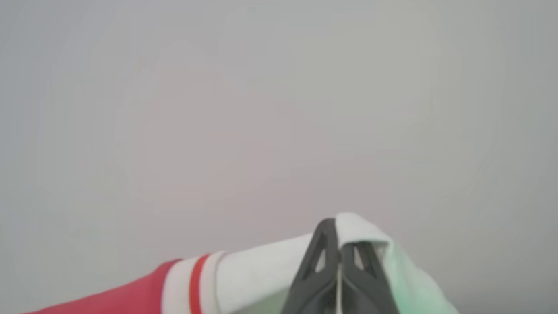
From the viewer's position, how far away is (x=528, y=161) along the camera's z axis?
30.1 cm

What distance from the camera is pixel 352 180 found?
353mm

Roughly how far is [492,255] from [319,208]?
21.4 centimetres

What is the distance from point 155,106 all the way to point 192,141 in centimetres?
5.0

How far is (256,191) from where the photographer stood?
0.386 metres

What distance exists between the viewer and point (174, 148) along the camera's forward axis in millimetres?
383

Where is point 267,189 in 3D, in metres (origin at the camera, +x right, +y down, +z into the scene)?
(-0.011, 0.036, 0.381)

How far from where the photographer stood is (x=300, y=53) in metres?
0.308

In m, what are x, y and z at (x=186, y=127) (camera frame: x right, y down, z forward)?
(-0.094, -0.031, 0.367)

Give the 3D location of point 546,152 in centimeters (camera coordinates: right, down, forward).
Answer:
(26.3, -0.5, 29.2)

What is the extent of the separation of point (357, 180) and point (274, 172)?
0.090m

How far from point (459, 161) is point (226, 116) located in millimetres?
242

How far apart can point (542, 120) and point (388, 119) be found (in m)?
0.144

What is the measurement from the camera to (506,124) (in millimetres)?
289

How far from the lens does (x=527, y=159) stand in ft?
0.983

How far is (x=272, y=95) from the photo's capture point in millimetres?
329

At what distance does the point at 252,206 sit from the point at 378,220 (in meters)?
0.147

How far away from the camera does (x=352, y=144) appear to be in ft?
1.095
